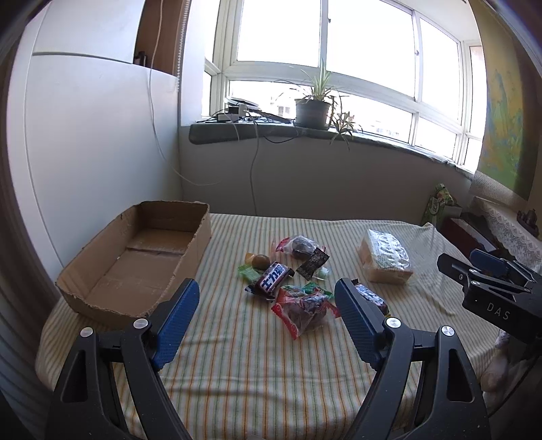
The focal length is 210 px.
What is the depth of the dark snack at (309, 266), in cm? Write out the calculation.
Real size ≈ 5.0 cm
Edges: (302, 275), (323, 251)
Apparent size = sqrt((323 - 302)^2 + (275 - 251)^2) = 32 px
Depth = focal length * real size / apparent size = 210 * 5.0 / 32 = 32.8 cm
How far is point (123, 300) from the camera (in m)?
0.225
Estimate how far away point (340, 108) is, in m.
0.636
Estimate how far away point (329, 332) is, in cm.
22.0
